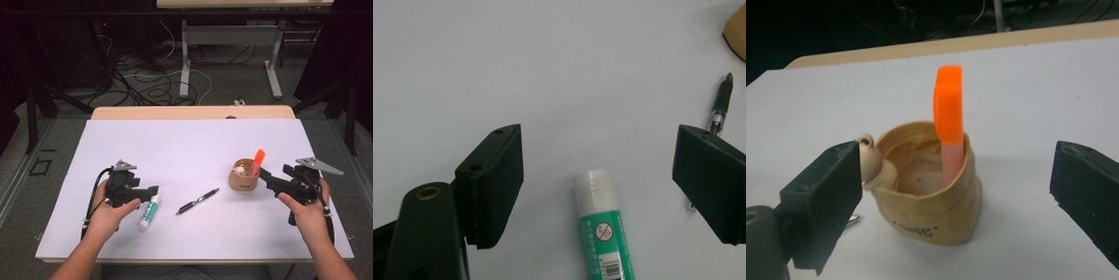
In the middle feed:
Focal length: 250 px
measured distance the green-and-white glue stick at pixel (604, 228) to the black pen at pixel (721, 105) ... 15.6 cm
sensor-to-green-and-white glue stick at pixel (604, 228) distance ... 13.8 cm
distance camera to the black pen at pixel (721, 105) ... 20.8 cm
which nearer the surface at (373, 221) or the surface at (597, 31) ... the surface at (373, 221)
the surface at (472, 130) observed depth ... 17.7 cm
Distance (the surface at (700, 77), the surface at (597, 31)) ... 10.7 cm
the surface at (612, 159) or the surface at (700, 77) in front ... the surface at (612, 159)
